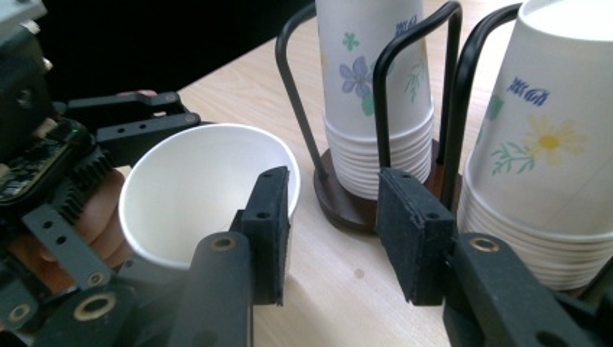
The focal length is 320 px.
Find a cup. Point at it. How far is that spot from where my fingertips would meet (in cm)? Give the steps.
Where the fingertips would meet: pixel (330, 191), depth ~ 11.2 cm
Cup: pixel (190, 182), depth ~ 15.6 cm
Ahead = object depth - fingertip depth = 15.6 - 11.2 = 4.4 cm
Right of the fingertips ~ -6.6 cm
Down from the fingertips ~ -0.2 cm
Total distance = sqrt(ahead**2 + right**2 + down**2) = sqrt(4.4**2 + (-6.6)**2 + (-0.2)**2) = 7.9 cm
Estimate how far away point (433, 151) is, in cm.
24.4
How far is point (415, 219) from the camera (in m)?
0.065
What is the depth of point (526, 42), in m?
0.106
